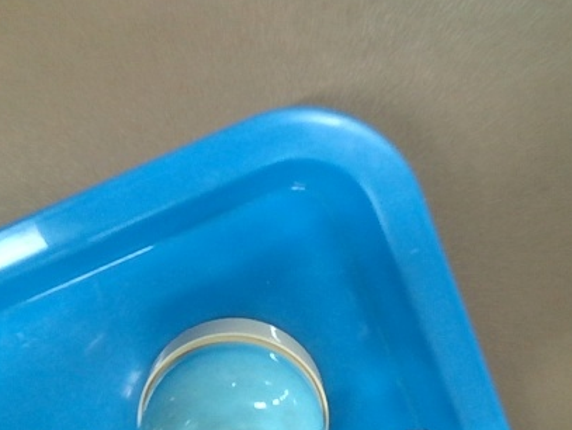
distance camera the point at 381,208
Answer in inches. Tell me briefly.

I'd say 6.1 in.

Seen from the camera, which is farther off, the light-blue bell located at 232,418 or the point at 478,262? Tell me briefly.

The point at 478,262 is farther.

The point at 314,224 — depth? Answer in inches. Tell me briefly.

Around 7.3 in.

